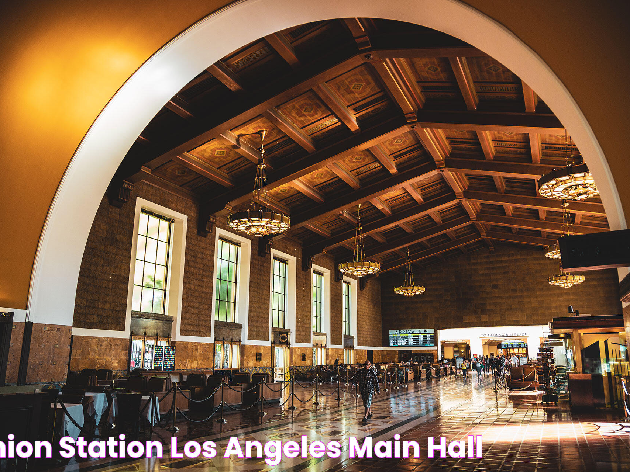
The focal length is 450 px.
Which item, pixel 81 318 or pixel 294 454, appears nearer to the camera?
pixel 294 454

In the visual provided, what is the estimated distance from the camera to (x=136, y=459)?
17.9 ft

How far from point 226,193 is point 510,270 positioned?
58.4 ft

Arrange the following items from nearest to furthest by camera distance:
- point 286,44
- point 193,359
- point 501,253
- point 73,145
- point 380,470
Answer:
1. point 380,470
2. point 73,145
3. point 286,44
4. point 193,359
5. point 501,253

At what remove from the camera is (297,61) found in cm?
894

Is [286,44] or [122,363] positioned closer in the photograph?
[286,44]

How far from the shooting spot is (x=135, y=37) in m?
5.20

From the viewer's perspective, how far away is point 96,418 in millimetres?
6354

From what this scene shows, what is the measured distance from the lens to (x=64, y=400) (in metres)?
5.76

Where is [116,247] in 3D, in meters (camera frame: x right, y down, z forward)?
(-4.85, 0.28, 11.01)

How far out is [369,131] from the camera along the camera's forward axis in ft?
39.2

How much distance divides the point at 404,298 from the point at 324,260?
26.0ft

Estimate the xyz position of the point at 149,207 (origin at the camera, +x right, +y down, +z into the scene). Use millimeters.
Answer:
(-4512, -769, 12318)

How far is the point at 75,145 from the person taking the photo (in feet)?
19.0

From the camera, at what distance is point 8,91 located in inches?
193

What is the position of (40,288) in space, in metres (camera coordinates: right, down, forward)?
(-3.77, 0.72, 6.21)

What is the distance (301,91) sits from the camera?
937 centimetres

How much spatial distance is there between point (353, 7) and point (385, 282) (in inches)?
951

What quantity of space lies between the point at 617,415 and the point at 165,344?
34.9ft

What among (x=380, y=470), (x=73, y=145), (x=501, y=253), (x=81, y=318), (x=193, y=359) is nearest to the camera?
(x=380, y=470)

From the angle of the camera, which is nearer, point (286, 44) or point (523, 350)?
point (286, 44)

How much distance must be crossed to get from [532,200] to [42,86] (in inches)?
610

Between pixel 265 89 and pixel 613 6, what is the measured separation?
701 cm
